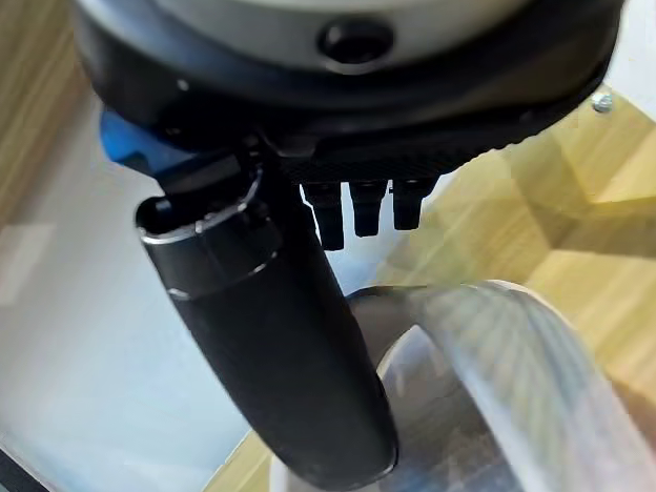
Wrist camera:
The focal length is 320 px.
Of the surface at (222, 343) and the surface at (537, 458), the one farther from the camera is the surface at (537, 458).
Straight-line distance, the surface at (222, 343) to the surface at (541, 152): 21.4 cm.
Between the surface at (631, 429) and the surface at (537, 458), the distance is 3.1 cm.
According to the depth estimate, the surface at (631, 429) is 8.9 cm from the camera.
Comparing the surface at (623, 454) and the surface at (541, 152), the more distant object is the surface at (541, 152).
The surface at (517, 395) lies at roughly 9.1 cm from the camera.
